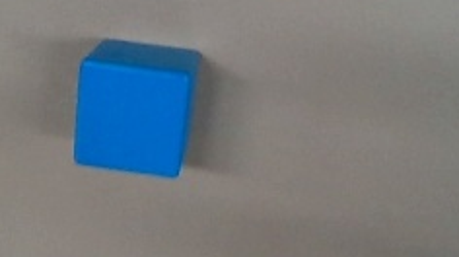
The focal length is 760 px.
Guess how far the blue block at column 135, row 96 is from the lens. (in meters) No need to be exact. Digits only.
0.33
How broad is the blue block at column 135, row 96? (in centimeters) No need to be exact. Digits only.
5
